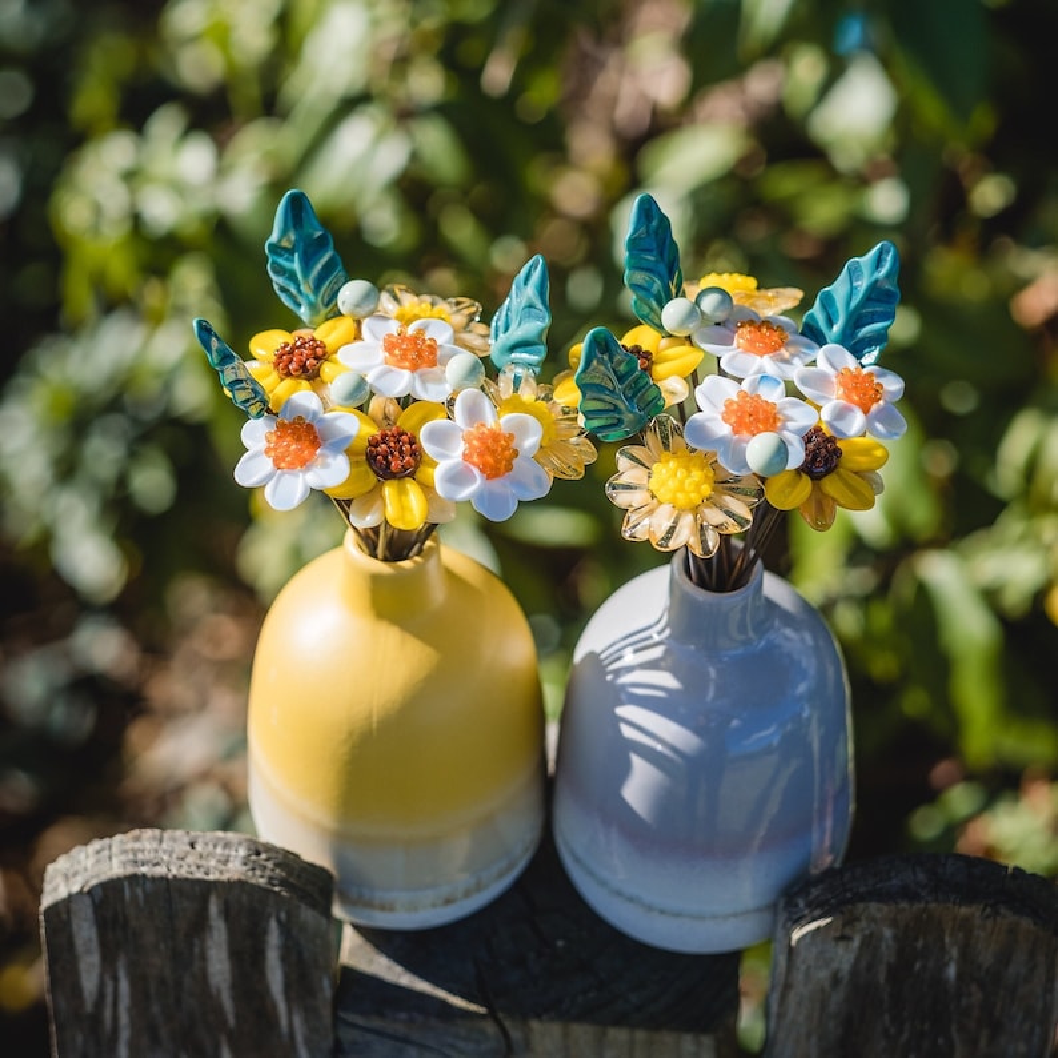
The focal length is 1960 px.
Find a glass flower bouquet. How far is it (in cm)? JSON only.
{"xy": [395, 395], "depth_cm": 50.5}
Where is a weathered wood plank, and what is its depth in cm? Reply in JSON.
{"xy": [188, 950], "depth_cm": 57.2}
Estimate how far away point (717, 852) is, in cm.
55.0
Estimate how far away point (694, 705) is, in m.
0.538
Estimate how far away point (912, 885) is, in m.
0.552
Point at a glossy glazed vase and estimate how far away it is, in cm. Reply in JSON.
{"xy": [702, 757], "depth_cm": 53.7}
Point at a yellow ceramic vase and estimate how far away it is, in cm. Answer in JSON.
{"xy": [400, 733], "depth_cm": 54.1}
